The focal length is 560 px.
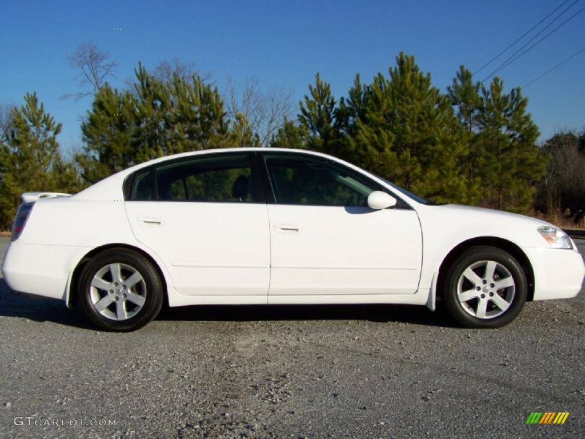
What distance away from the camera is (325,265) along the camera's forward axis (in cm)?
459

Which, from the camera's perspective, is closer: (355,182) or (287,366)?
(287,366)

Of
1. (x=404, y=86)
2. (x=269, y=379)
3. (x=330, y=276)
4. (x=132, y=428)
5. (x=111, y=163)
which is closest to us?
(x=132, y=428)

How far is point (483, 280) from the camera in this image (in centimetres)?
468

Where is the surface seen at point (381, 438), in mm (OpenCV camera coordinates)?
(446, 1089, 2783)

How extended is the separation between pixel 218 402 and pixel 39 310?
10.9ft

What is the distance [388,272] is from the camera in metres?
4.63

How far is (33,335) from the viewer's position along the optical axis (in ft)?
15.6

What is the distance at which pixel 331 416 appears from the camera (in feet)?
9.93

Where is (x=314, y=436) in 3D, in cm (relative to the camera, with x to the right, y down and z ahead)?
(11, 109, 279)

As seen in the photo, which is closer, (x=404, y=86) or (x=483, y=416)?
(x=483, y=416)

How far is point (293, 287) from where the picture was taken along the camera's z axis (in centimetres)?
464

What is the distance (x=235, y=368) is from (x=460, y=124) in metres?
17.0

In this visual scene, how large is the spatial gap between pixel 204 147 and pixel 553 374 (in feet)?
56.9

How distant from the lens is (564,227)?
20922mm

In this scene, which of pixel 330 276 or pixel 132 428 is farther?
pixel 330 276

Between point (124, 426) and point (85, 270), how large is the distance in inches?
79.8

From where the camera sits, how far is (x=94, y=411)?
3127 millimetres

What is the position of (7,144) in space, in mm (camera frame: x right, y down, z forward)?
(-11672, -3079, 22891)

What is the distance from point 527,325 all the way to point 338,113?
14919 millimetres

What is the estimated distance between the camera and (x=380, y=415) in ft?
9.96

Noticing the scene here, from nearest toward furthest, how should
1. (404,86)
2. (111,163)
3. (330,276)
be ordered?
(330,276), (404,86), (111,163)

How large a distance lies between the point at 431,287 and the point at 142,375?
240cm
